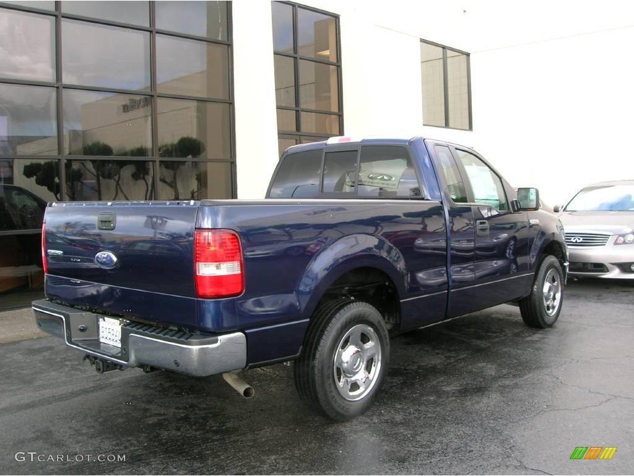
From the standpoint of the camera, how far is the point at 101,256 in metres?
3.55

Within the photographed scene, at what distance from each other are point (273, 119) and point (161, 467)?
8102mm

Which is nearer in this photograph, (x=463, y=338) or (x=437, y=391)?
(x=437, y=391)

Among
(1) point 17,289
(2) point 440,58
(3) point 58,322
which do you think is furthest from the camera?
(2) point 440,58

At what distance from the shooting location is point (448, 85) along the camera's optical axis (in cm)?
1589

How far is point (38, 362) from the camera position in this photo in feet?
17.5

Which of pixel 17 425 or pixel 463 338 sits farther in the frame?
pixel 463 338

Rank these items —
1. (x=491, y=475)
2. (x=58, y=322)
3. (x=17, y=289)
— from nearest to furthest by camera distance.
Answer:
(x=491, y=475) → (x=58, y=322) → (x=17, y=289)

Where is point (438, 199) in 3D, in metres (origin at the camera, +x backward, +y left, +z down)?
(-4.48, -0.97, -0.31)

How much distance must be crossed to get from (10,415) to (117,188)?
5170 mm

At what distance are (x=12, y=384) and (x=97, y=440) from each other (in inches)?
66.4

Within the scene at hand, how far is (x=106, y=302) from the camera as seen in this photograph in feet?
11.7

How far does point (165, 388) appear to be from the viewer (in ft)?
14.8

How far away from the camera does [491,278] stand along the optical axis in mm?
5012

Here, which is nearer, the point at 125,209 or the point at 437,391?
the point at 125,209

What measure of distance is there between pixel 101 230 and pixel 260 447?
1.67m

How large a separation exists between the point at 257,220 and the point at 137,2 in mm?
7429

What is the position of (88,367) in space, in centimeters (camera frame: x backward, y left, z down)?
(-514, 210, 119)

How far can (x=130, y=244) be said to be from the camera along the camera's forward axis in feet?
11.0

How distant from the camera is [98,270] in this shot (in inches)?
142

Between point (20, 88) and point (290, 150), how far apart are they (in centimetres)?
459

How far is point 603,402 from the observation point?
13.1 ft

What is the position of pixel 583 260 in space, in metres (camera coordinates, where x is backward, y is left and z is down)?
(-8.25, -3.93, 0.33)
